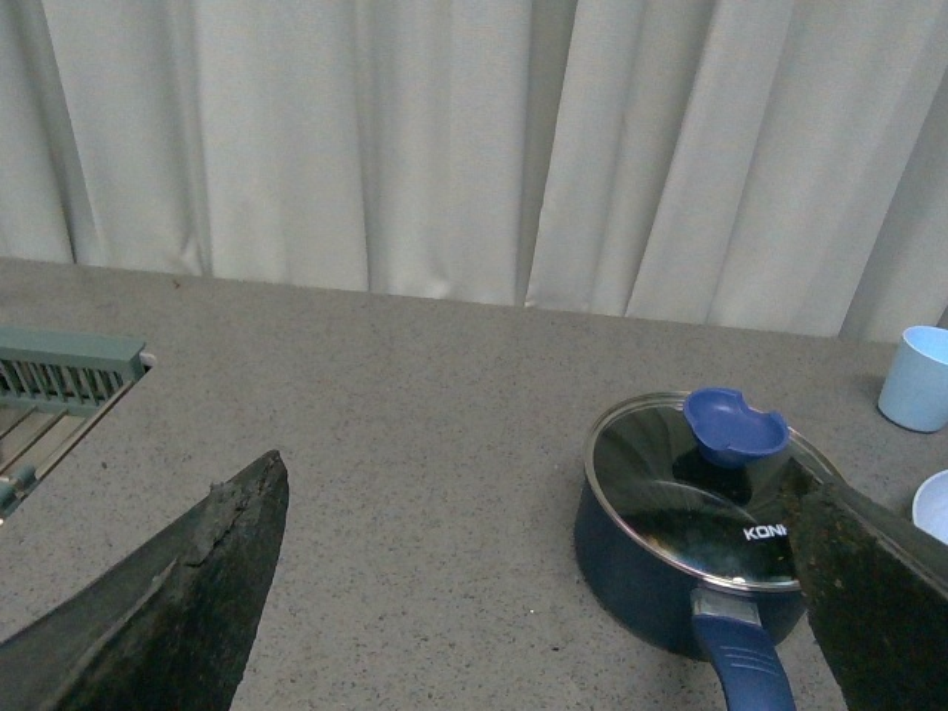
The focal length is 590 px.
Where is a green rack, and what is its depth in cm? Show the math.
Pixel: (61, 379)
Opposite edges: (68, 413), (76, 334)
Apparent span = sqrt((76 - 68)**2 + (413 - 334)**2) = 79 px
Actual span ~ 8.9 cm
Depth = focal length * actual span / apparent span = 590 * 8.9 / 79 = 66.5 cm
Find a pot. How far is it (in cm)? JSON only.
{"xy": [652, 569], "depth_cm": 33.9}
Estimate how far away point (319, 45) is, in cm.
59.8
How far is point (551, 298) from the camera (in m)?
0.730
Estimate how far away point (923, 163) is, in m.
0.630
